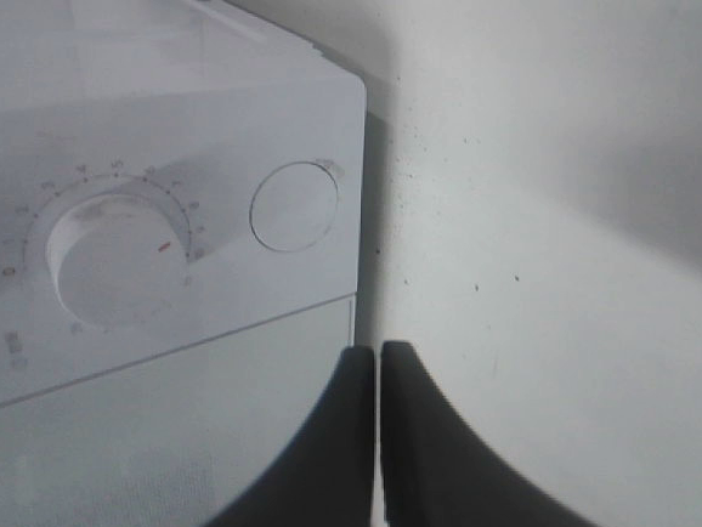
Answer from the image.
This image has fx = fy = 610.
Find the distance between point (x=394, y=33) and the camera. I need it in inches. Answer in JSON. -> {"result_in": 8.8}
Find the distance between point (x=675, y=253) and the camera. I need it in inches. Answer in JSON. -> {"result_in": 5.5}
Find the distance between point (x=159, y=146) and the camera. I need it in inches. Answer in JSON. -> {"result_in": 7.1}
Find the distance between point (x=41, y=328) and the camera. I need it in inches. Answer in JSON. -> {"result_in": 7.6}
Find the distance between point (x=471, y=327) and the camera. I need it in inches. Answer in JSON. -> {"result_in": 8.2}
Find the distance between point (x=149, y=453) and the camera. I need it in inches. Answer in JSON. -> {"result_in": 9.5}
